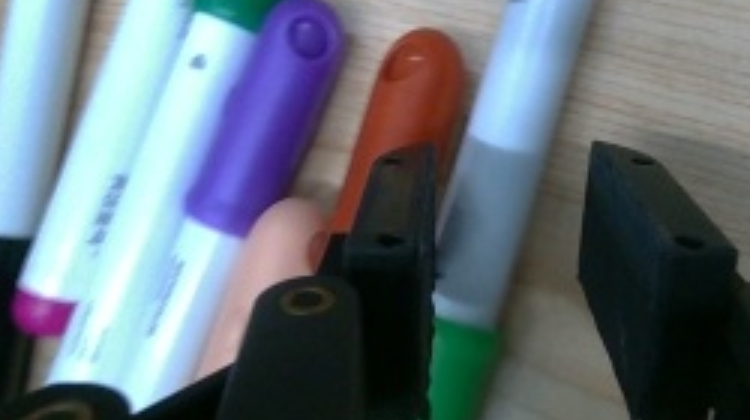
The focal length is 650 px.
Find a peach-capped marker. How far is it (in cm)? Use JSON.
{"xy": [289, 229], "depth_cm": 11.8}
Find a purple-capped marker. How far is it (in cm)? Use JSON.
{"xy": [271, 109], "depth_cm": 12.2}
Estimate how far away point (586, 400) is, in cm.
11.5
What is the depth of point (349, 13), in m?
0.136
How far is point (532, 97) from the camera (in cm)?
11.2
